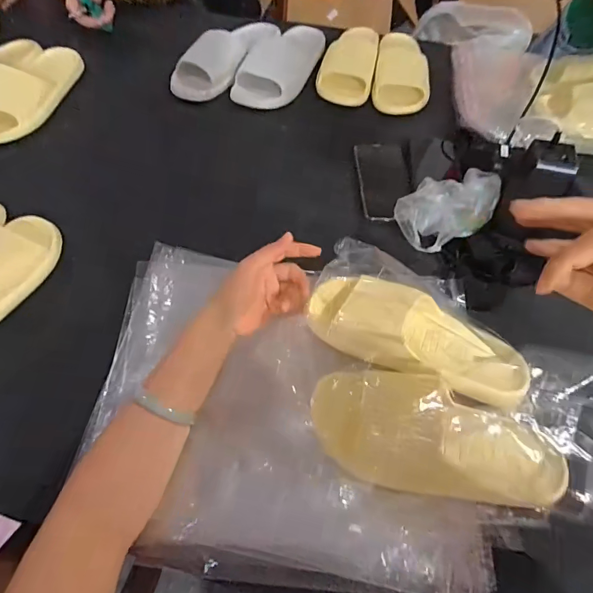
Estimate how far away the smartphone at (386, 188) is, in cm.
59.6
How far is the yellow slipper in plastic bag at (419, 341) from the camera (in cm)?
39.7
